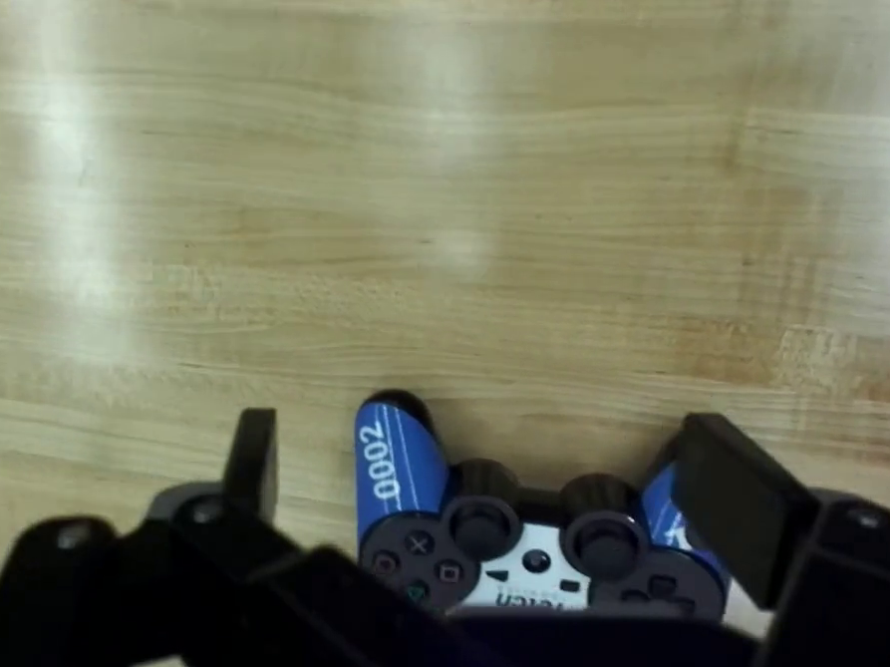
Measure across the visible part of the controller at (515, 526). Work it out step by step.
Real span ≈ 14.1 cm
Opposite edges: (356, 483), (726, 585)
Apparent span = √((726 - 356)² + (585 - 483)²) = 384 px
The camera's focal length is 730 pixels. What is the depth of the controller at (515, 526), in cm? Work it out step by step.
Depth = focal length × real span / apparent span = 730 × 14.1 / 384 = 26.8 cm
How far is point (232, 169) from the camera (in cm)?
31.8
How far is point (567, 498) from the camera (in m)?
0.28
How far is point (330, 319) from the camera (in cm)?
32.3
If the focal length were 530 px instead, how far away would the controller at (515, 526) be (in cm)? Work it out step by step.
Depth = focal length × real span / apparent span = 530 × 14.1 / 384 = 19.5 cm
